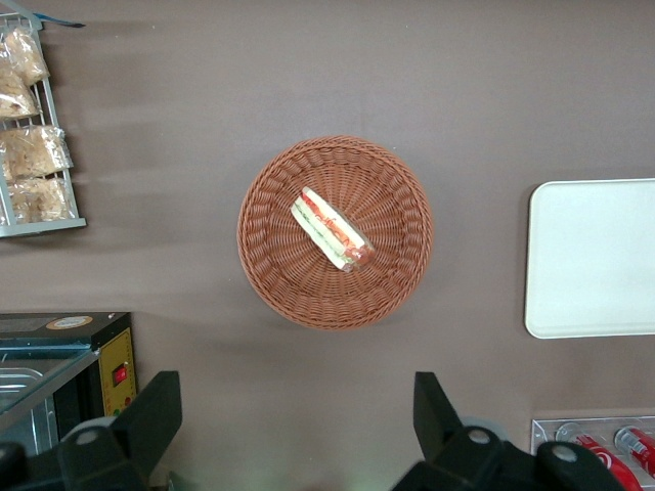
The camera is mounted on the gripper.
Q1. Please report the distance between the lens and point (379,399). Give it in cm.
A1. 66.6 centimeters

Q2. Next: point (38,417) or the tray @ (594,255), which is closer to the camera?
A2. Point (38,417)

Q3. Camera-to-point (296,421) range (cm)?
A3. 66.9 centimeters

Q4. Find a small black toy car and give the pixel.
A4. Small black toy car not found

